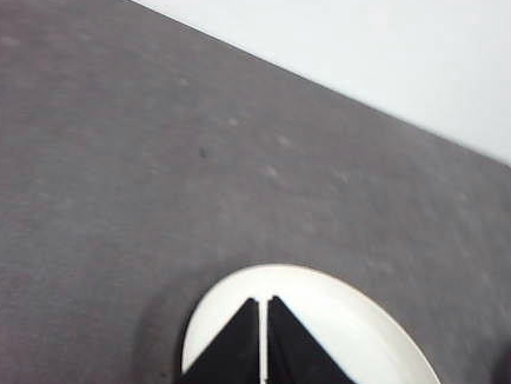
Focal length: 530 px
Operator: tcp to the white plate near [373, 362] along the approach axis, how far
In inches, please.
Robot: 9.1 inches
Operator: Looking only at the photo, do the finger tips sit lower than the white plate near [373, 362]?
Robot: no
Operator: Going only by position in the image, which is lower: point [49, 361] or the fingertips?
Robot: point [49, 361]
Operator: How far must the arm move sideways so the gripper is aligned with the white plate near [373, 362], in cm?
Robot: right by 8.2 centimeters
